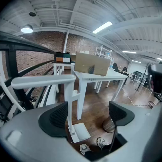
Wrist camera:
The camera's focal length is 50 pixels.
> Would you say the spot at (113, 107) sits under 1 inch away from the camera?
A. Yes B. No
B
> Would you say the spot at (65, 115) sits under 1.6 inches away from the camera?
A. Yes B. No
B
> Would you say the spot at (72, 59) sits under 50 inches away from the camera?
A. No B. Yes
B
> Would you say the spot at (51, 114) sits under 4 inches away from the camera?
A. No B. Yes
B
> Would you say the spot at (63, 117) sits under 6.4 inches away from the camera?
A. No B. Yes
B
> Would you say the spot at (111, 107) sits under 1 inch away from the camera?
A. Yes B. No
B
